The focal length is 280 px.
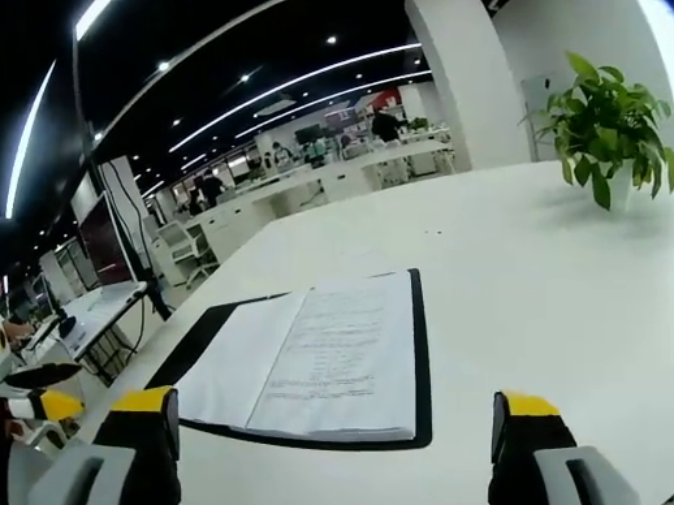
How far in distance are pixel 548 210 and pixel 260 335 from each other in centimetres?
67.9

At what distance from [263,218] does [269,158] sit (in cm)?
348.0

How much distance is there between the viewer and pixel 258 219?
9.070 feet

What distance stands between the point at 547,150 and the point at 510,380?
137.98 inches

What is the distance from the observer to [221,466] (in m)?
0.213

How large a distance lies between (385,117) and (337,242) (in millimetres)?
4237

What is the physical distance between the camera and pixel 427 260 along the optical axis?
1.579 ft

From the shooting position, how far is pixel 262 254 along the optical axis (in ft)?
2.819

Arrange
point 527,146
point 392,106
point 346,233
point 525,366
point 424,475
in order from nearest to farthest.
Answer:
point 424,475, point 525,366, point 346,233, point 527,146, point 392,106

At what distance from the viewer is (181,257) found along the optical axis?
9.643ft

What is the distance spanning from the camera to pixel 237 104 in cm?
458.9

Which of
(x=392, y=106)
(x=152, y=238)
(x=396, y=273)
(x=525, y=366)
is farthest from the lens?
(x=392, y=106)

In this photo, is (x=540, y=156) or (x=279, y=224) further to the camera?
(x=540, y=156)

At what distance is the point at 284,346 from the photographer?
37.3cm

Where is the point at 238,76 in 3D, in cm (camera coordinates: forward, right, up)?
(371.0, -159.9, 300.2)

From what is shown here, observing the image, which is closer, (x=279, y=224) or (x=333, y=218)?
(x=333, y=218)

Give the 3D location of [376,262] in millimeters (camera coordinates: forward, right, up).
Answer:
(545, 79, -19)

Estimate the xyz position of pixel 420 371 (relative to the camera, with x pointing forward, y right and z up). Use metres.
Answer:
(0.267, 0.092, -0.127)

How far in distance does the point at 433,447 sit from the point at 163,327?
69.2 cm

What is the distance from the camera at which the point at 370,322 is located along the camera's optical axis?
0.367 metres

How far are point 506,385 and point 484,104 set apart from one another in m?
2.844

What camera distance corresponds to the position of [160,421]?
63 mm

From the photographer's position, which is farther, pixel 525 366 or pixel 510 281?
pixel 510 281
